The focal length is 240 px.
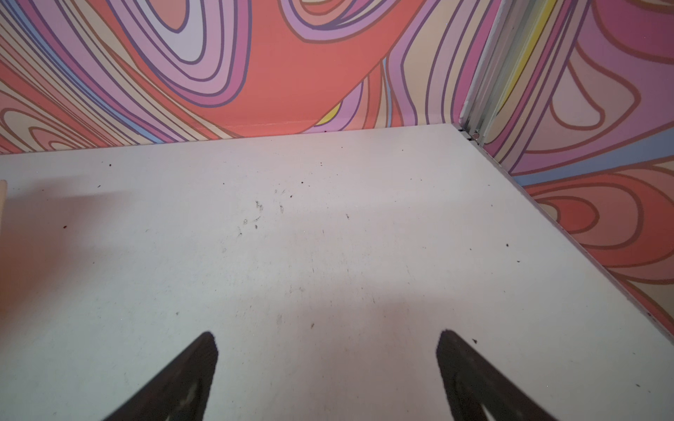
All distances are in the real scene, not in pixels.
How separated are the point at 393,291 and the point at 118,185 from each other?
13.92 inches

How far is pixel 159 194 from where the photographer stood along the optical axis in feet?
0.954

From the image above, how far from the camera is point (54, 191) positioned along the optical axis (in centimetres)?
29.9

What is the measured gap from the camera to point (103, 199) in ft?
0.938

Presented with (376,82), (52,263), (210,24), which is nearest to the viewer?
(52,263)

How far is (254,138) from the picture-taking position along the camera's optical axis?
14.91 inches

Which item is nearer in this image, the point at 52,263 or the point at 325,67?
the point at 52,263

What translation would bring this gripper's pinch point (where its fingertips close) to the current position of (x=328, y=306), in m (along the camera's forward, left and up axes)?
(0.094, -0.003, -0.023)

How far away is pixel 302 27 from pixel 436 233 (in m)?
0.311

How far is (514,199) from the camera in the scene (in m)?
0.264

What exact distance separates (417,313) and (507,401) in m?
0.128

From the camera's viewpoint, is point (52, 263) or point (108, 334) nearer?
point (108, 334)

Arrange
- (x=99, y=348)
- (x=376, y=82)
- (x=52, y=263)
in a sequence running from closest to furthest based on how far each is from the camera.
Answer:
(x=99, y=348) < (x=52, y=263) < (x=376, y=82)

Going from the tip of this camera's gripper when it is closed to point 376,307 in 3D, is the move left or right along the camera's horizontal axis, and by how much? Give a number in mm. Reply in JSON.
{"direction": "right", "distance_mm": 40}

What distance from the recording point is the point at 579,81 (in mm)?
261

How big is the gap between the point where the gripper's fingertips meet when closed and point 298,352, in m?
0.086

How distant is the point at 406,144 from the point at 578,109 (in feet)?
0.611

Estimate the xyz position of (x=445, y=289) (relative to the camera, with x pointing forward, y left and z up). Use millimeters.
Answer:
(195, -98, -63)

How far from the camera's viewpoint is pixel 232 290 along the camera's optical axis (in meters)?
0.200

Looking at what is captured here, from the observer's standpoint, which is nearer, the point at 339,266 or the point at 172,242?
the point at 339,266

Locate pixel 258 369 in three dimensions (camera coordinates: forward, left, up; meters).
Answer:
(0.160, 0.046, -0.102)

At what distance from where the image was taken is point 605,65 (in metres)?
0.237

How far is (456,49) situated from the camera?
35.4 centimetres

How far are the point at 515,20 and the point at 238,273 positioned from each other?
0.456 m

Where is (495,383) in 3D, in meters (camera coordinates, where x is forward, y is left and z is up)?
(0.065, -0.047, -0.046)

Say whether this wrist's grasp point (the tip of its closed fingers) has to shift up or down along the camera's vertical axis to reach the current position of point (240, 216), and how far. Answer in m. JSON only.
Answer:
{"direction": "up", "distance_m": 0.042}

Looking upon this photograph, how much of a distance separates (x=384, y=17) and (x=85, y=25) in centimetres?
40.2
